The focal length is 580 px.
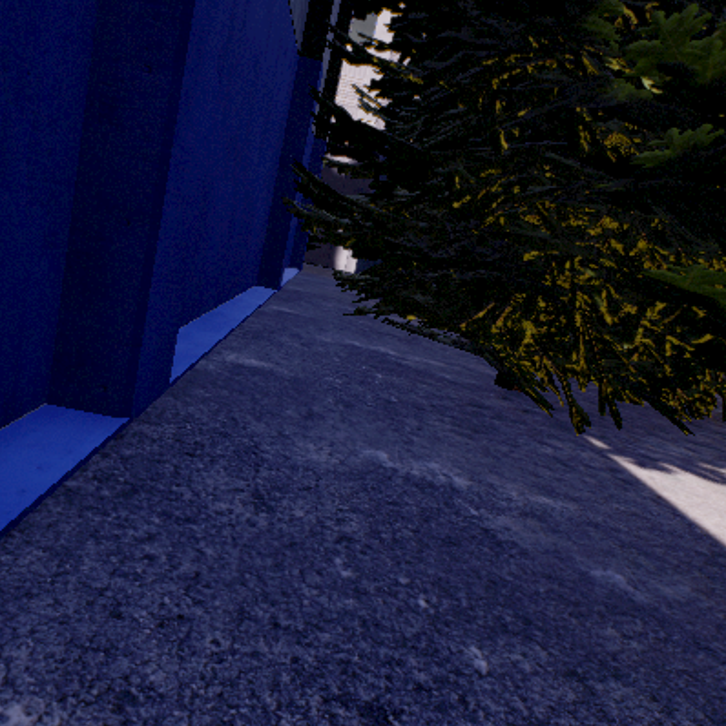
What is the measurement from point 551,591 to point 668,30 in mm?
4117

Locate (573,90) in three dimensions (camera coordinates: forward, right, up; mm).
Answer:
(5135, 1837, 2395)

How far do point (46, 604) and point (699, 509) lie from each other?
4.52 metres

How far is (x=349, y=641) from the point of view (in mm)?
2146

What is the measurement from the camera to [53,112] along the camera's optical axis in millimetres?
2903

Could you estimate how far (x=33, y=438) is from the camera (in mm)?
3053

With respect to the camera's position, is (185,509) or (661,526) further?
(661,526)

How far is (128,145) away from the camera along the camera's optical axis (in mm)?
3281

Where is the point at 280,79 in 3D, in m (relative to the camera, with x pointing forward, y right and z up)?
(10.36, -1.51, 5.11)

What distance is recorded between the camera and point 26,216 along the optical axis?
112 inches

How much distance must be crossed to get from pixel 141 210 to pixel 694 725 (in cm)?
352

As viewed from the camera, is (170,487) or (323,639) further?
(170,487)

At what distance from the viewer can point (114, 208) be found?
3347 mm

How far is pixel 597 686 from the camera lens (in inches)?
87.8

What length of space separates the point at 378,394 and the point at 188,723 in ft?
14.3

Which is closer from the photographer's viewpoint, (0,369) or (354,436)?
(0,369)

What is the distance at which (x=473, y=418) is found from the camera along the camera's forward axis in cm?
582

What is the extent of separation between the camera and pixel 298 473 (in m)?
3.52

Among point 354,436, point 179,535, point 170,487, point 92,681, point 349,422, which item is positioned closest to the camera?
point 92,681

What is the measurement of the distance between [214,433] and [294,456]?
22.4 inches

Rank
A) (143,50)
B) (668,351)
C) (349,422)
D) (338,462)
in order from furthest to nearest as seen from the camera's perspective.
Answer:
(668,351)
(349,422)
(338,462)
(143,50)

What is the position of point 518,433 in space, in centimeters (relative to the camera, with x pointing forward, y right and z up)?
(566, 148, -67)

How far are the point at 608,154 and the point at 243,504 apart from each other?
567cm
